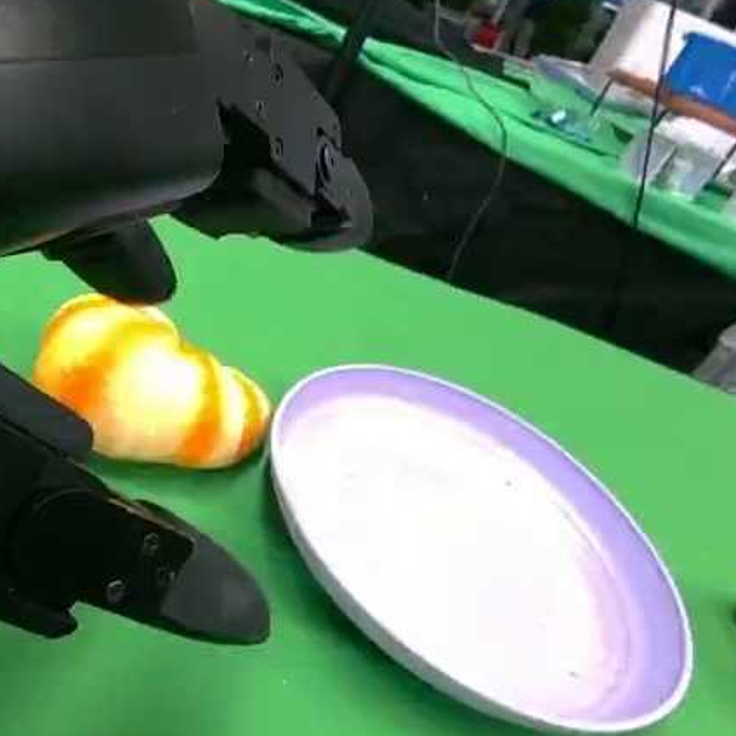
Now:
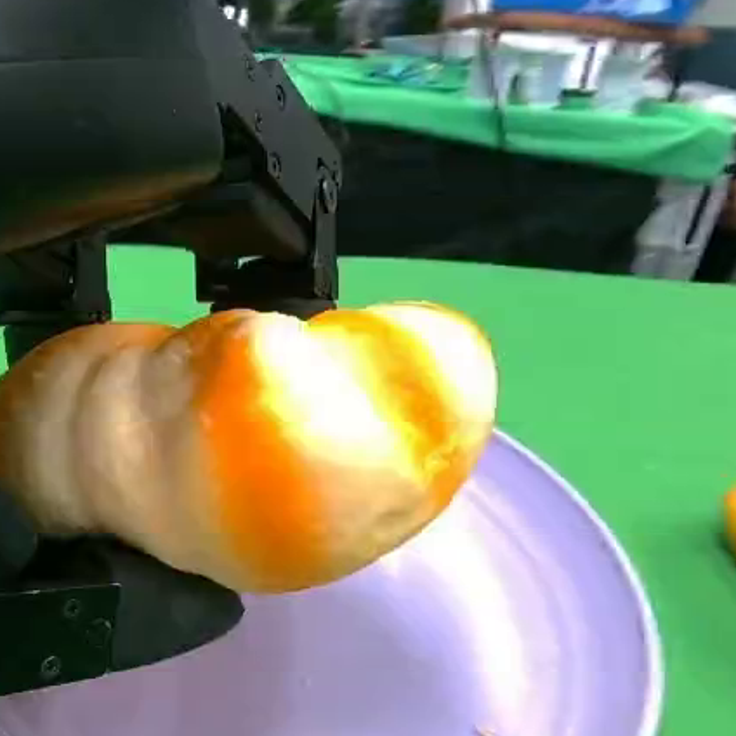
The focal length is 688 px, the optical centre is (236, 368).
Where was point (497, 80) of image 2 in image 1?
[650, 161]
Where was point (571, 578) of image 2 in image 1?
[644, 609]
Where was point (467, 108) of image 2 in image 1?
[616, 179]
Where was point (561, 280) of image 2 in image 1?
[659, 376]
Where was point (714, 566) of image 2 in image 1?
[727, 630]
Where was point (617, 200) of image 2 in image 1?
[714, 299]
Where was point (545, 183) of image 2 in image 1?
[658, 265]
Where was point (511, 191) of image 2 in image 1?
[624, 263]
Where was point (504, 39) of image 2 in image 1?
[672, 127]
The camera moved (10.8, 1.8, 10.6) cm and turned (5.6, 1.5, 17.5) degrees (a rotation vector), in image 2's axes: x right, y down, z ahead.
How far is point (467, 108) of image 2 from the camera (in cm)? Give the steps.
In image 1: (616, 179)
Lens distortion: small
With the camera's turn undone = (616, 179) rotated by (-5.6, -1.5, -17.5) degrees = (522, 153)
Shift in x = 522 - 467 = 55 px
Pixels from centre = 522 - 236 = 286 px
Depth = (focal length * move right - pixels from centre * move ahead) / shift = (688 * 10.8 - 286 * 10.6) / 55 = (7430.4 - 3031.6) / 55 = 4398.8 / 55 = 80.0 cm
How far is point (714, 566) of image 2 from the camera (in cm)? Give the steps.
In image 1: (727, 630)
Lens distortion: too large to triangulate
Estimated depth: about 21.5 cm
